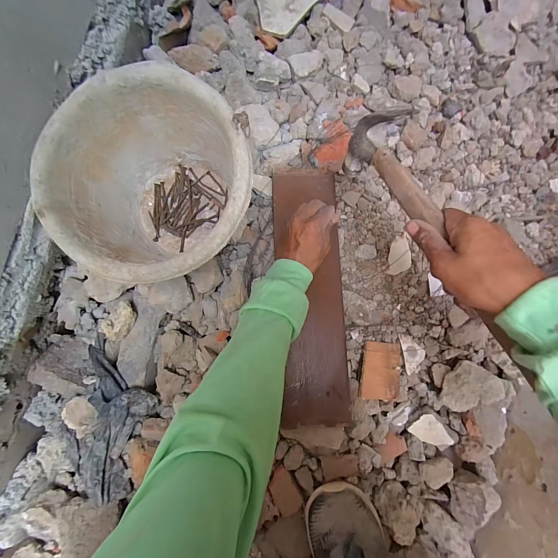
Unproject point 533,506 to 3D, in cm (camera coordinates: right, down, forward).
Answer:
(36.0, 32.2, 40.0)

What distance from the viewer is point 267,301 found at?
0.354 m

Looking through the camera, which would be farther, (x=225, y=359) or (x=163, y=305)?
(x=163, y=305)

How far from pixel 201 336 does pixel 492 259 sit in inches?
16.55

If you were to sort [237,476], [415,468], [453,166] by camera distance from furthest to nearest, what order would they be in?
[453,166] → [415,468] → [237,476]

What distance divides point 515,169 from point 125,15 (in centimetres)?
74.8

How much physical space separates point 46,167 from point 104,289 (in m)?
0.201

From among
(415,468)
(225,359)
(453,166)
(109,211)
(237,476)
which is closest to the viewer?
(237,476)

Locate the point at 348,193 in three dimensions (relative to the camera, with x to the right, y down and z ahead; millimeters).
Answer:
(123, -151, 497)

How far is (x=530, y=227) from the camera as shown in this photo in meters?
0.499

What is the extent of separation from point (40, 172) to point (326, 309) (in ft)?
1.340

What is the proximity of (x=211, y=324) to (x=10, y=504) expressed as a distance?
41.8cm

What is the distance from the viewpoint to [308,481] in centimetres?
44.2

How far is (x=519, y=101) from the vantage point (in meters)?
0.541

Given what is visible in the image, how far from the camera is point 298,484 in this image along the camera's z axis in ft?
1.477

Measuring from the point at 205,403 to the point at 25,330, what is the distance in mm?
359

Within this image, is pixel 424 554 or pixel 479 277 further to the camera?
pixel 424 554

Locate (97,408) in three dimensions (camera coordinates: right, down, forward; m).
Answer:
(-0.278, 0.198, 0.432)

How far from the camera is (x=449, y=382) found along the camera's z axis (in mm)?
444

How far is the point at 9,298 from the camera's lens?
393mm

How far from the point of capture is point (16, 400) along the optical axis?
17.16 inches

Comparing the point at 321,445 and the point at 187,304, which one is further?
the point at 187,304

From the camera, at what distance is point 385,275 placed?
496 millimetres
